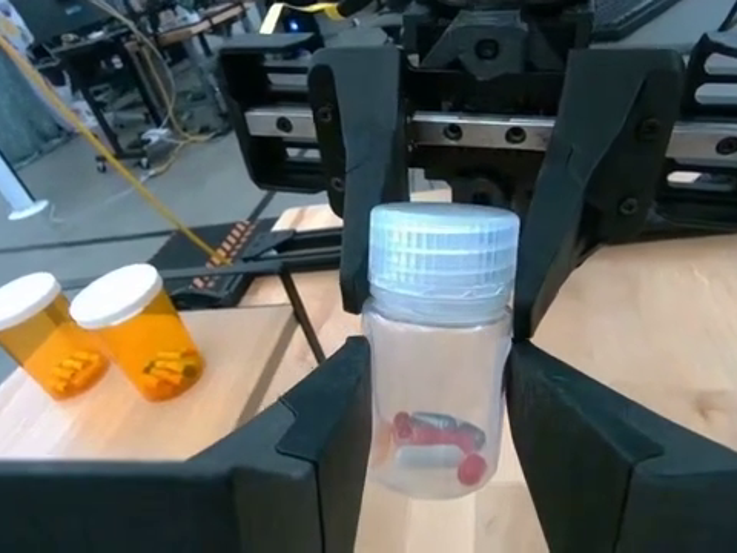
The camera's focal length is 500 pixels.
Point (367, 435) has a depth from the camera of 95 mm.
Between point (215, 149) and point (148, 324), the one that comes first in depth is point (148, 324).
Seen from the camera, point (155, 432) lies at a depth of 262 mm.
